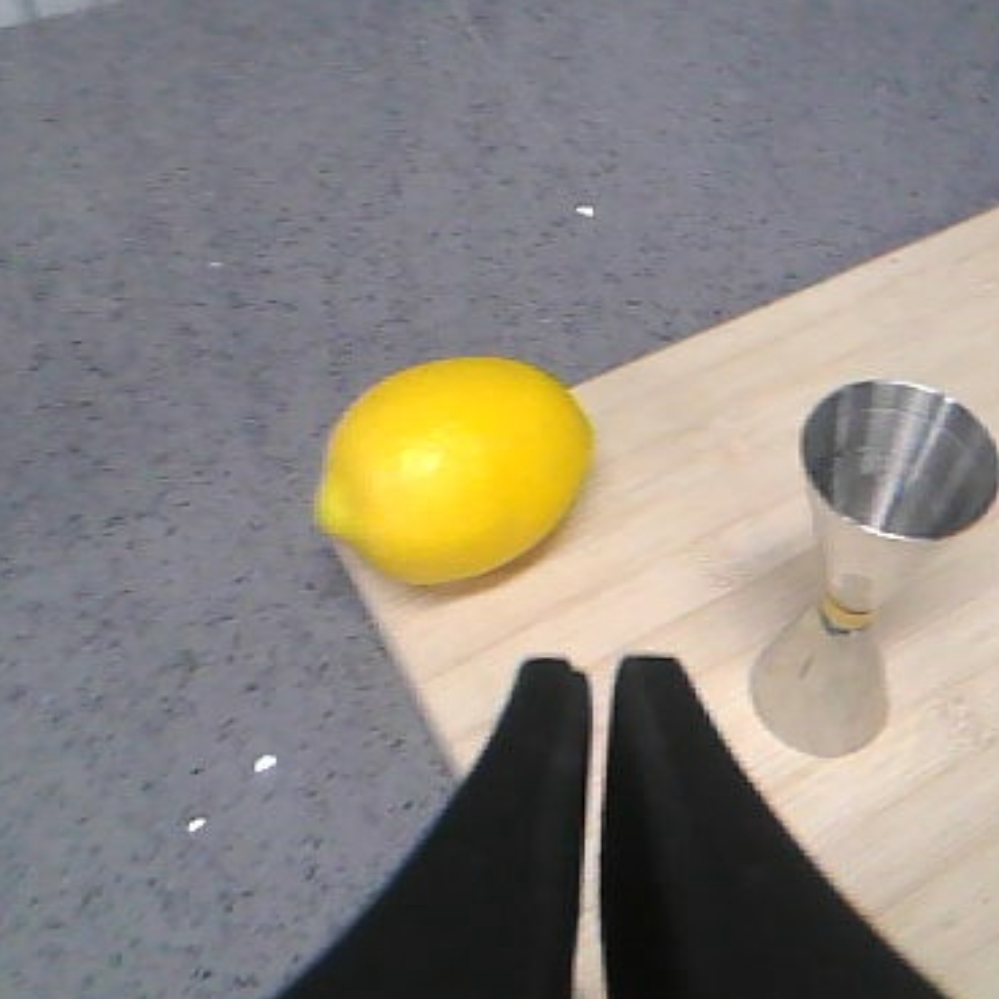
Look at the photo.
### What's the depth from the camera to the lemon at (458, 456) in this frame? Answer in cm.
The lemon at (458, 456) appears at a camera distance of 37.5 centimetres.

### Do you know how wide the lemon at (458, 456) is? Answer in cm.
The lemon at (458, 456) has a width of 6.8 centimetres.

